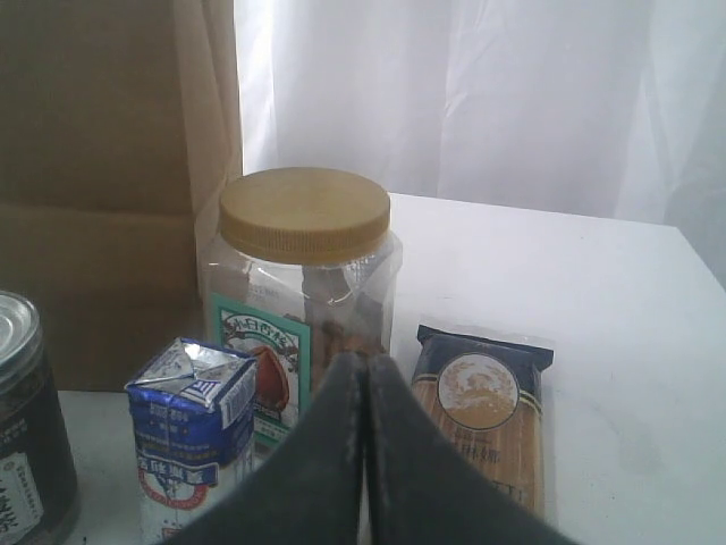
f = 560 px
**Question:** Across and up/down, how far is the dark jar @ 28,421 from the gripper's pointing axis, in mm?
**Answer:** Shift 144 millimeters to the left and 85 millimeters down.

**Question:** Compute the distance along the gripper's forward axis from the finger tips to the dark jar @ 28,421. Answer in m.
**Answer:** Looks like 0.105 meters.

